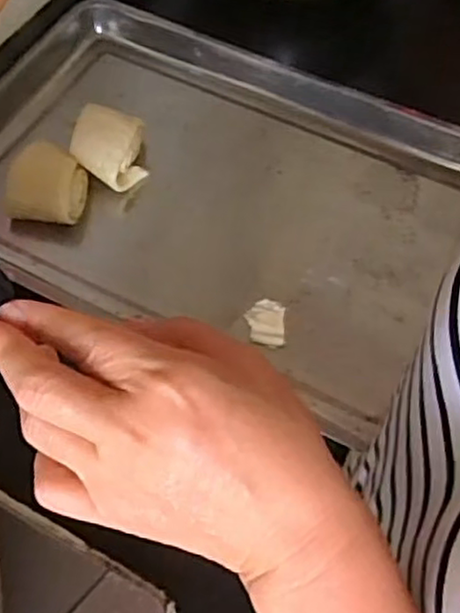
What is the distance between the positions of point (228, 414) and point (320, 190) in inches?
21.52

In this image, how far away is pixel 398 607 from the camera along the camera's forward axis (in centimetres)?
27.5

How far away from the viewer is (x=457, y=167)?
77.1 centimetres

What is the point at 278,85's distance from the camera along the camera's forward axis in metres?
0.81

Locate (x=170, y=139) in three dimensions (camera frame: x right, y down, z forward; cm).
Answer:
(-7.2, -20.1, 80.6)

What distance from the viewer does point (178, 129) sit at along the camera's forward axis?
81.4 centimetres

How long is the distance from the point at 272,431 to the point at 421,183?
56.8cm

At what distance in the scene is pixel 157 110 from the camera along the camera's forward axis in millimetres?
819

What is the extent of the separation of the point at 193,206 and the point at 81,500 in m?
0.52

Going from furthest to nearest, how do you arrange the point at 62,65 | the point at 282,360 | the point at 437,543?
the point at 62,65, the point at 282,360, the point at 437,543

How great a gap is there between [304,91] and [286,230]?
18.0 centimetres

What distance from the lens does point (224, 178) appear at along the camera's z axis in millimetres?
790

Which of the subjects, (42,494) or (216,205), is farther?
(216,205)

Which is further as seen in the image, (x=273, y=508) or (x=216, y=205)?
(x=216, y=205)

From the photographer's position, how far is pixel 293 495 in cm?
27.2

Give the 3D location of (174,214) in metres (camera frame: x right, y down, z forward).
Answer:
(-0.062, -0.103, 0.761)

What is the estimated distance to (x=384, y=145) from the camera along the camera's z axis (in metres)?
0.79

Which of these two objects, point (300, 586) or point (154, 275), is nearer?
point (300, 586)

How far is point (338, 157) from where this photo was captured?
794 mm

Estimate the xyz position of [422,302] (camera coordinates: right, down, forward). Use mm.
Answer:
(193, -4, 690)

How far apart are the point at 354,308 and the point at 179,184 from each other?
25.0 cm

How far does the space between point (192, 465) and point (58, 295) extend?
1.404 ft

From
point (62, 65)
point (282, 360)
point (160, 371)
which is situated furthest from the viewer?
point (62, 65)
